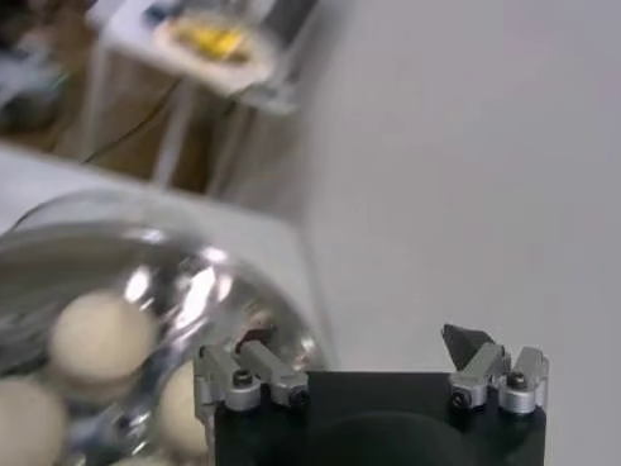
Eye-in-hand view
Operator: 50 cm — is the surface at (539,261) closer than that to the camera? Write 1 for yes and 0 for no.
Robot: 1
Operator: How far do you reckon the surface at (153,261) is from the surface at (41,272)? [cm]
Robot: 9.0 cm
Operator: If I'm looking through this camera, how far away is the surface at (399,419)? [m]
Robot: 0.131 m
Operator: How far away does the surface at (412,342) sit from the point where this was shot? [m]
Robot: 0.513 m
